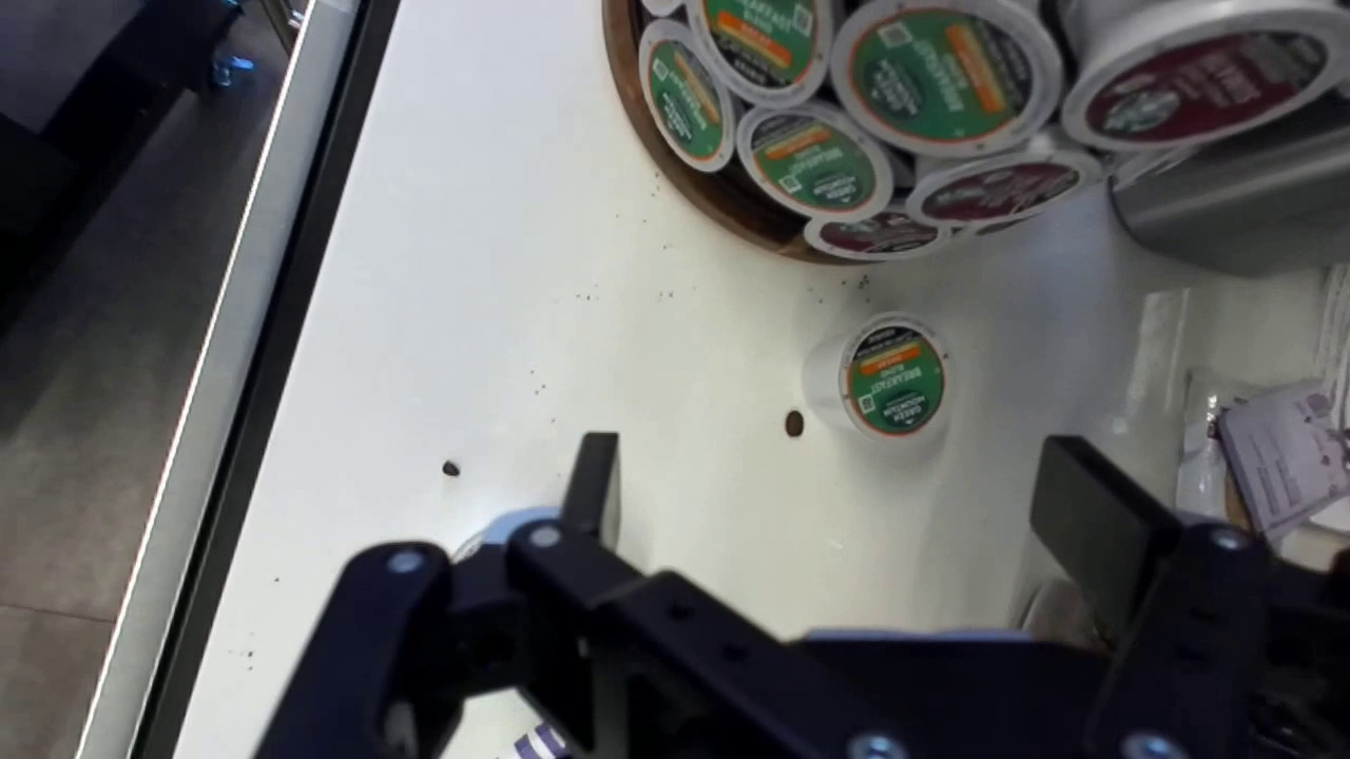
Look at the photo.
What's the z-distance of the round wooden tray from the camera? 293 mm
